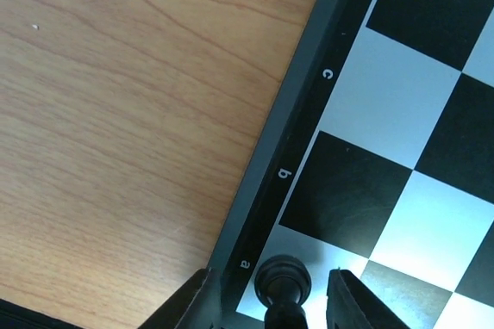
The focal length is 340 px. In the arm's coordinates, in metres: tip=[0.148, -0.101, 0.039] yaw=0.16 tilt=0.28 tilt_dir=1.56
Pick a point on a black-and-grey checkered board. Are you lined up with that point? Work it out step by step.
Black-and-grey checkered board: pixel (420, 193)
Spot straight below the gripper: (275, 290)
Error right in the picture ≈ 0.045 m
Error up in the picture ≈ 0.024 m
Picture right, in the arm's axes = (cos(yaw), sin(yaw)) = (cos(0.16), sin(0.16)) = (0.987, 0.159)
Picture up, in the arm's axes = (-sin(yaw), cos(yaw)) = (-0.159, 0.987)
Move = error right × picture right + error up × picture up = 0.045 × (0.987, 0.159) + 0.024 × (-0.159, 0.987) = (0.041, 0.031) m
Target = tip + move = (0.148, -0.101) + (0.041, 0.031) = (0.189, -0.070) m
Length of the move = √(0.041² + 0.031²) = 0.051 m
Lined up (within 0.02 m)? 0.051 ≥ 0.02, so no
